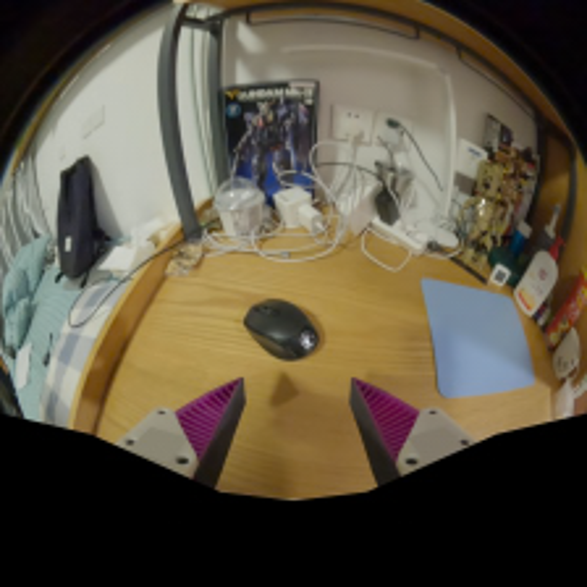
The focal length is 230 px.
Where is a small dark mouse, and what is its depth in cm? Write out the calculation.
Location: (281, 328)
Edge pixels: (264, 347), (301, 310)
Size in the image = sqrt((301 - 264)^2 + (347 - 310)^2) = 52 px
Real size: about 6.2 cm
Depth = focal length * real size / size in the image = 230 * 6.2 / 52 = 27.4 cm
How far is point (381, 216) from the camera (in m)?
0.407
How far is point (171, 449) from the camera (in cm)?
6.5
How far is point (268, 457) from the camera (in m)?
0.189
